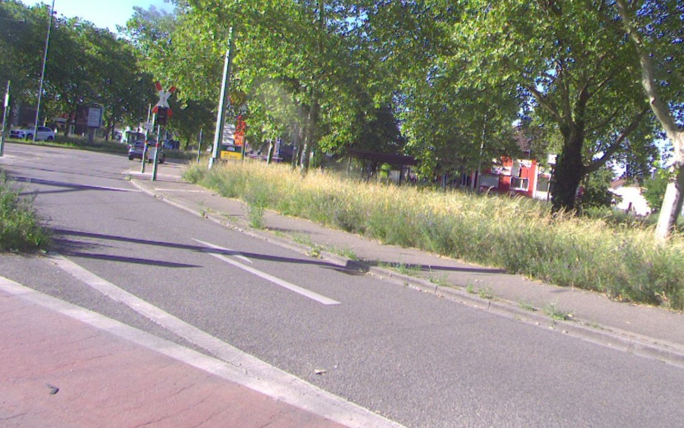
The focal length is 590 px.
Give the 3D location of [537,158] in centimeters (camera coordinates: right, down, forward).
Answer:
(1871, -511, 5408)

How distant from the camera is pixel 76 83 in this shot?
270 feet

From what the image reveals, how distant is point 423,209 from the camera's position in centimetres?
1298

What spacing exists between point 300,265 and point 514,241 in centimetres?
406

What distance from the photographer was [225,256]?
988 centimetres

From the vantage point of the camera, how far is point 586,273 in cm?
943

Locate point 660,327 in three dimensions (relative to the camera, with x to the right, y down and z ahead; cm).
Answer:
(412, 142, 725)

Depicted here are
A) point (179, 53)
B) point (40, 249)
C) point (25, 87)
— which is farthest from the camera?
point (25, 87)

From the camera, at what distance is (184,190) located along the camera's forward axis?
22.4 meters

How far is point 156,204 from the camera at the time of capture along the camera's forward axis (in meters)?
17.7

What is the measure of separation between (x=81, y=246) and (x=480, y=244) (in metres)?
6.77

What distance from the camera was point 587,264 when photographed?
9534mm

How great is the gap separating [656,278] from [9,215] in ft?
31.5

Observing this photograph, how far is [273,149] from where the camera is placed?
2528 inches

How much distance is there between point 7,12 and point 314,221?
71.0m

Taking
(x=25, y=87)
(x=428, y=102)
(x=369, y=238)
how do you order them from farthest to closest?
(x=25, y=87) → (x=428, y=102) → (x=369, y=238)

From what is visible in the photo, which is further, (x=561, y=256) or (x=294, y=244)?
(x=294, y=244)

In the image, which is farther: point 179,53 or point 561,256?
point 179,53

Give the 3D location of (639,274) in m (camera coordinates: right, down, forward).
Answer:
(4.62, 0.92, 8.70)

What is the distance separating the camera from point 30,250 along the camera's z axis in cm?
825

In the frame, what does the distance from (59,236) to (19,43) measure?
7381cm

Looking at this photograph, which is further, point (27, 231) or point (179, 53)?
point (179, 53)

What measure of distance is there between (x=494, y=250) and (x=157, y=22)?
4200 cm
